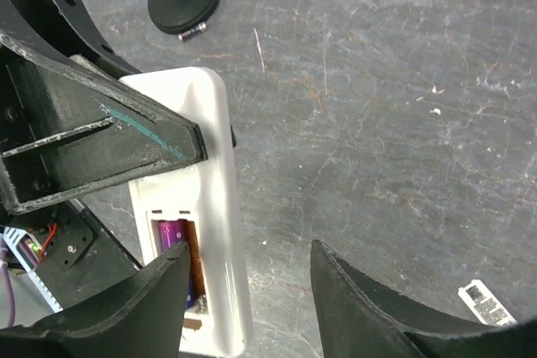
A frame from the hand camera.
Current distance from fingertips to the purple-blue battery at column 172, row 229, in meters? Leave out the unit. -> 0.035
